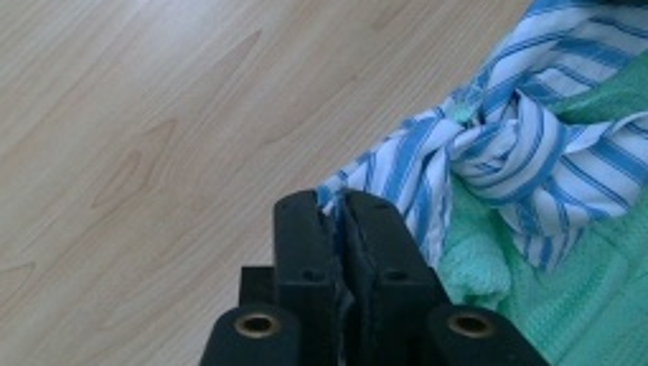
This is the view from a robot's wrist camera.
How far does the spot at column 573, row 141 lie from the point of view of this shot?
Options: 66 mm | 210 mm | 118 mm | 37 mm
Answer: 118 mm
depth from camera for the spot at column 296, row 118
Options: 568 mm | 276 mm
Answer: 276 mm
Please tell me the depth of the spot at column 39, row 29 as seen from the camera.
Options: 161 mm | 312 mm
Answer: 312 mm
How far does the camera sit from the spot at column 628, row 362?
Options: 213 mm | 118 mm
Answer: 213 mm
